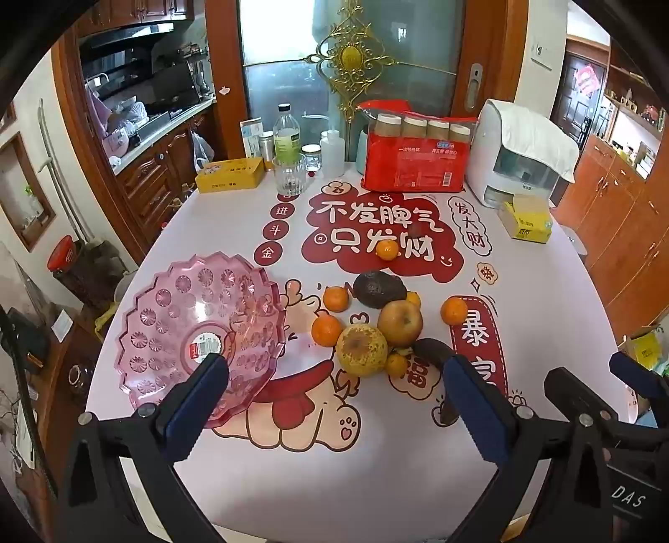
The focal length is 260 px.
Query: Looking at this photo, would you say the yellow tissue box at pixel [527, 222] is nearer to the camera than the pink plastic fruit plate at pixel [167, 334]?
A: No
B: Yes
Result: A
Query: For this image, determine the depth of the apple at pixel [400, 323].
A: 0.341 metres
B: 0.192 metres
Result: A
Query: Now determine: the dark avocado at pixel [379, 289] or the yellow tin at pixel [230, 174], which is farther from the camera?
A: the dark avocado
B: the yellow tin
Result: B
Query: How much distance separates the camera from the white dispenser at pixel [514, 159]?
A: 0.473 metres
B: 0.049 metres
C: 0.104 metres
D: 0.222 metres
Result: A
Query: Which is the more faraway one, the point at [519, 221] or the spotted yellow pear at pixel [362, 350]?
A: the spotted yellow pear at pixel [362, 350]
B: the point at [519, 221]
Result: B
